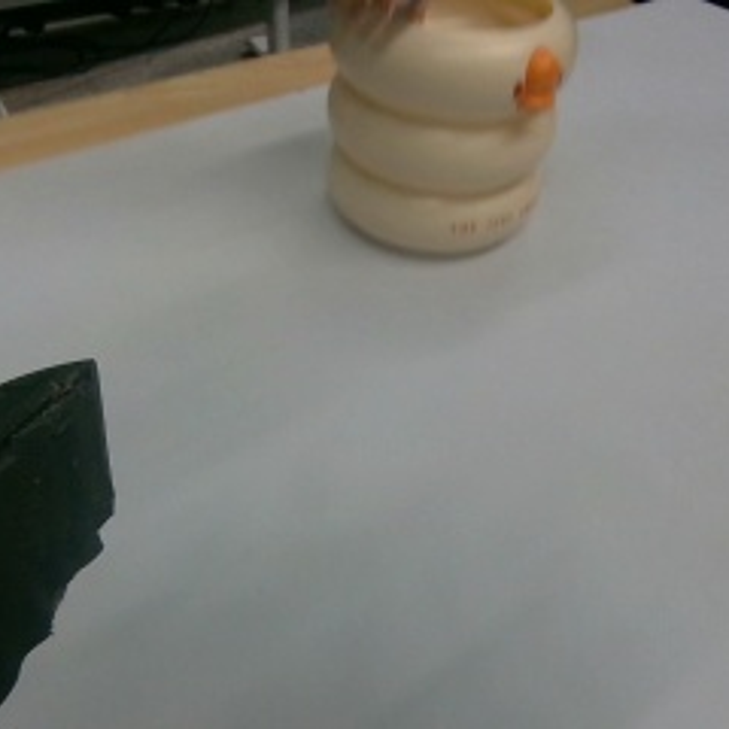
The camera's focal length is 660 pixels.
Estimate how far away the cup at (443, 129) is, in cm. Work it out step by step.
True size: about 9.6 cm
Opposite edges: (329, 129), (554, 129)
Size in pixels = 554 - 329 = 225 px
Distance = focal length * true size / size in pixels = 660 * 9.6 / 225 = 28.2 cm
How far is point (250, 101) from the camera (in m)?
0.437
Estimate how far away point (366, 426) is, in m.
0.238
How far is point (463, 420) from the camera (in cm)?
24.3
